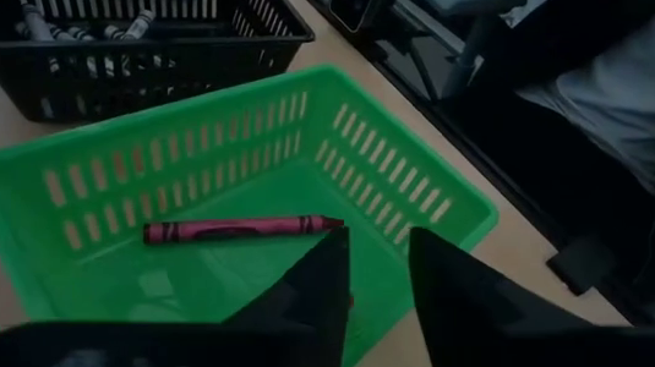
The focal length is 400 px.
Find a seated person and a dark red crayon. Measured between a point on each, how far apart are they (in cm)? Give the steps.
Seated person: pixel (638, 65), depth ≈ 52.7 cm
Dark red crayon: pixel (240, 229), depth ≈ 18.4 cm
Gap across the image ≈ 47.5 cm
Depth gap = 52.7 − 18.4 = 34.3 cm
Distance = √(gap across the image² + depth gap²) = √(47.5² + 34.3²) = 58.6 cm
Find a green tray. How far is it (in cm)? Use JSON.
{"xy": [197, 164], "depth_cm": 17.5}
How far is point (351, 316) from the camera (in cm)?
17.7
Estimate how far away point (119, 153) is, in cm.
14.4
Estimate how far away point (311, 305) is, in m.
0.063
